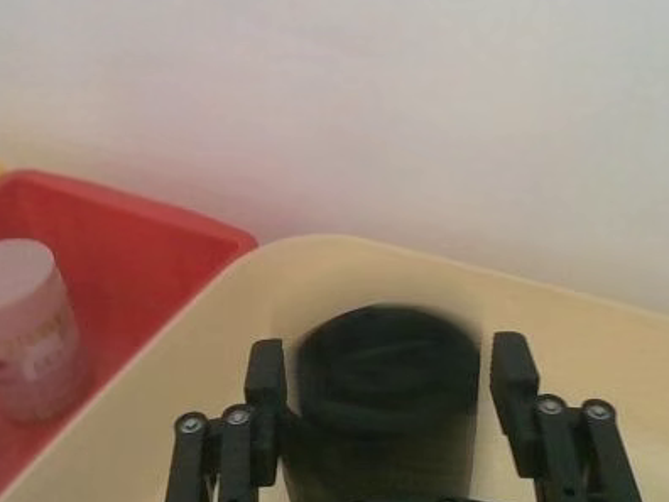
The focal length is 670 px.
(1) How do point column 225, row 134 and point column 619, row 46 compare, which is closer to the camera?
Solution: point column 619, row 46
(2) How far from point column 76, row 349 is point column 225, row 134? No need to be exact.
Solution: 15 centimeters
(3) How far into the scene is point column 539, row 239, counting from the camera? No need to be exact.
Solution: 35 centimeters
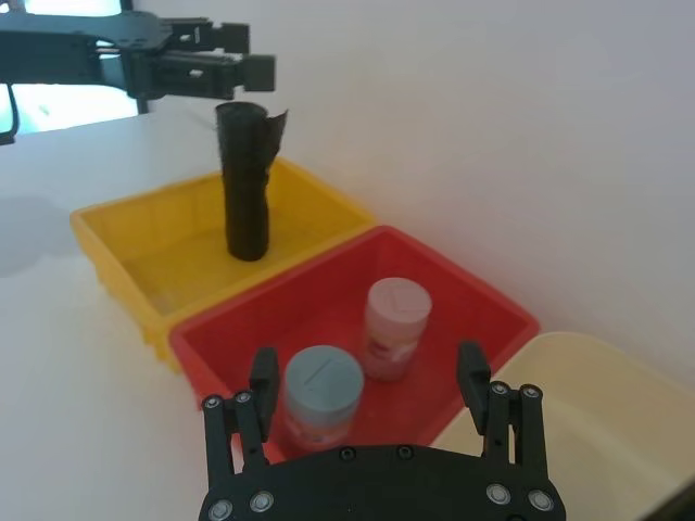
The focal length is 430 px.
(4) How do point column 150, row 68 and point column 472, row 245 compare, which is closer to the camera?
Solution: point column 150, row 68
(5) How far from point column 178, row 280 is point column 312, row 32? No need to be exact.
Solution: 32 centimeters
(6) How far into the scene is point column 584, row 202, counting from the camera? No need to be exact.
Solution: 36 centimeters
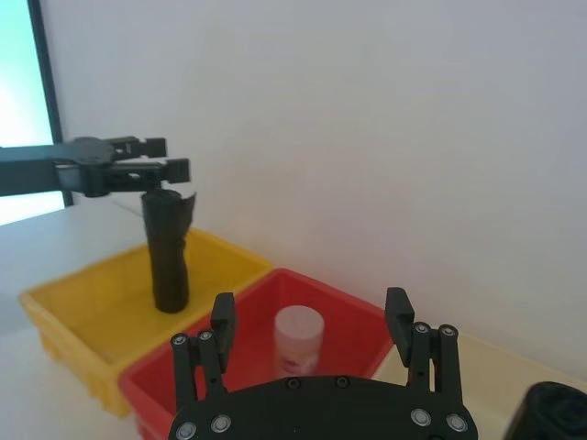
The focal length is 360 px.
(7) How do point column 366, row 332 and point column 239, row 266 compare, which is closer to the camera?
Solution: point column 366, row 332
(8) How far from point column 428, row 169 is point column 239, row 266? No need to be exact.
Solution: 28 centimeters
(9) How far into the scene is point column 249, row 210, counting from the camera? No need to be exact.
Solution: 57 centimeters
